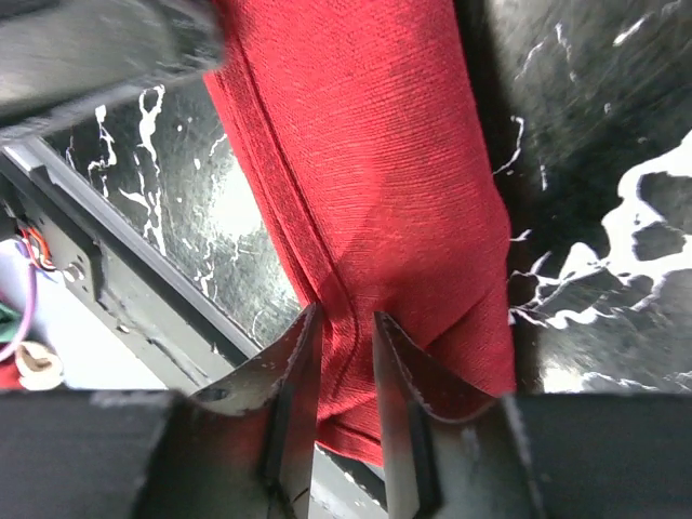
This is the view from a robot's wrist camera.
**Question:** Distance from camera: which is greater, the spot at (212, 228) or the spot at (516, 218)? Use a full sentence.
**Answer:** Of the spot at (212, 228) and the spot at (516, 218), the more remote from the camera is the spot at (212, 228).

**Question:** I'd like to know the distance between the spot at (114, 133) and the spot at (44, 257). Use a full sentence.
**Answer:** Taking depth into account, the spot at (114, 133) and the spot at (44, 257) are 201 mm apart.

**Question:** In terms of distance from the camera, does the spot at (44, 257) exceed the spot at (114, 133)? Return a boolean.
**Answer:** True

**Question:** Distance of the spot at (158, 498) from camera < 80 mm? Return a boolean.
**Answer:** True

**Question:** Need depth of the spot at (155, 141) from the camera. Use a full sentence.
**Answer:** Looking through the camera, the spot at (155, 141) is about 186 mm away.

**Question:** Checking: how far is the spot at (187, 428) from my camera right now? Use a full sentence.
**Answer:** From the viewpoint of this photo, the spot at (187, 428) is 39 mm away.

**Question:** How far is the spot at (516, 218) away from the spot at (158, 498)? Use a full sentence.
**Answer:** The real-world distance between the spot at (516, 218) and the spot at (158, 498) is approximately 103 mm.

